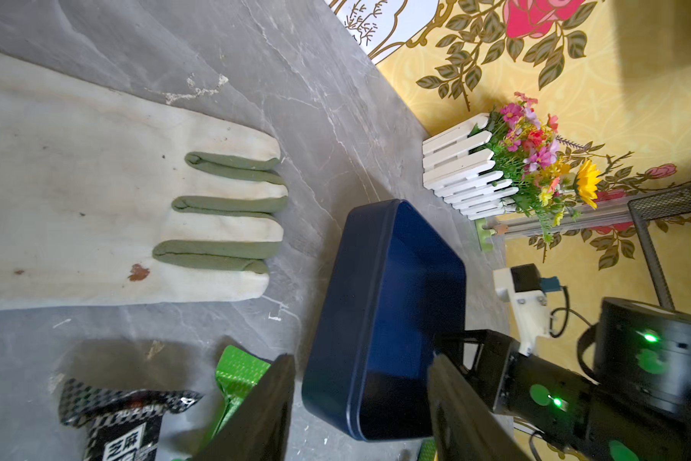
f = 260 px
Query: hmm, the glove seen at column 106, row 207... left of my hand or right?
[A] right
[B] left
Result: [B] left
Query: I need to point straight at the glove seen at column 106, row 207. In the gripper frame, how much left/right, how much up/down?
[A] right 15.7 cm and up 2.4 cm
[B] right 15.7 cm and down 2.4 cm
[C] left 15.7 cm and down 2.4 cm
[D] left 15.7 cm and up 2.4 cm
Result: [D] left 15.7 cm and up 2.4 cm
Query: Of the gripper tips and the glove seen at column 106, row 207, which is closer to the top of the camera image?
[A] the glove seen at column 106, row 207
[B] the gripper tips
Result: [A] the glove seen at column 106, row 207
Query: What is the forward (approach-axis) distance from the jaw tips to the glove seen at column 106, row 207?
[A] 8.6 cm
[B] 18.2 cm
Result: [A] 8.6 cm
